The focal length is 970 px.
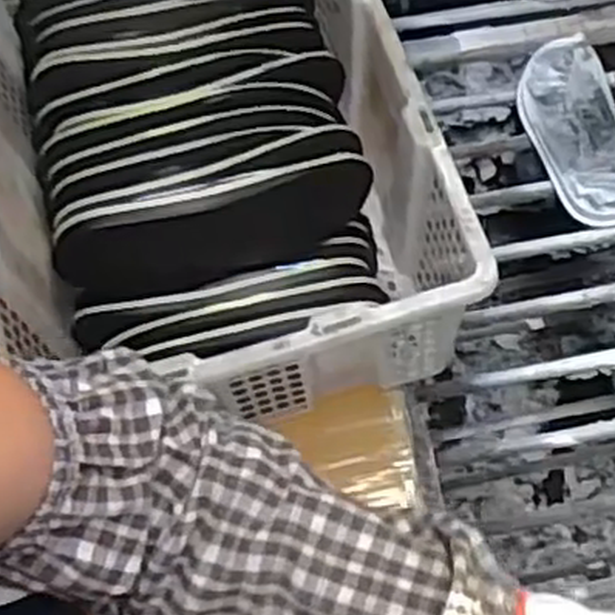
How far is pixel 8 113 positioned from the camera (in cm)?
87.0

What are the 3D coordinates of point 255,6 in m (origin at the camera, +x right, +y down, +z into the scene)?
(-0.043, -0.252, 0.826)

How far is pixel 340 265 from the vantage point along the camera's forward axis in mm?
784

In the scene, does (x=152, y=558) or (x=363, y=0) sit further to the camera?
(x=363, y=0)

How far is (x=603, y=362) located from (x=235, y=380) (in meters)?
0.367

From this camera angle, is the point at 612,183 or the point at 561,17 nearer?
the point at 612,183

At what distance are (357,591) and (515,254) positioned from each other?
555 mm

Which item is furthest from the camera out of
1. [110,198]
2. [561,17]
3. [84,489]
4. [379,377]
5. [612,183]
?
[561,17]

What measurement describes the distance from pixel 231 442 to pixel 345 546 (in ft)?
0.241

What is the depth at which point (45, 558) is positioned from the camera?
41.5 centimetres

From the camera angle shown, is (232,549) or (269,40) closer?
(232,549)

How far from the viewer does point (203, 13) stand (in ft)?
2.657

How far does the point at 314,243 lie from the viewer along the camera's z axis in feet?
2.525

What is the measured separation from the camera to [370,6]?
2.656 ft

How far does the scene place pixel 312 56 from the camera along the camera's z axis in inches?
30.53

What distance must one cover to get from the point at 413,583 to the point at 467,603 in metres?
0.033

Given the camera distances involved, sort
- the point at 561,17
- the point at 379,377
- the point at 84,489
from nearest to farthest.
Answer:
the point at 84,489 → the point at 379,377 → the point at 561,17

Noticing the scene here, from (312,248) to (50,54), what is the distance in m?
0.258

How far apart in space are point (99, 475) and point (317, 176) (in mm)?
364

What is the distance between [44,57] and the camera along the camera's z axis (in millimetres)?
792

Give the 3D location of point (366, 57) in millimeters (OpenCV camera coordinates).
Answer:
(52, -215, 841)

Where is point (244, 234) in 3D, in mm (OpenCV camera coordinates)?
(-46, -55, 738)

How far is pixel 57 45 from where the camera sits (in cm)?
80.6
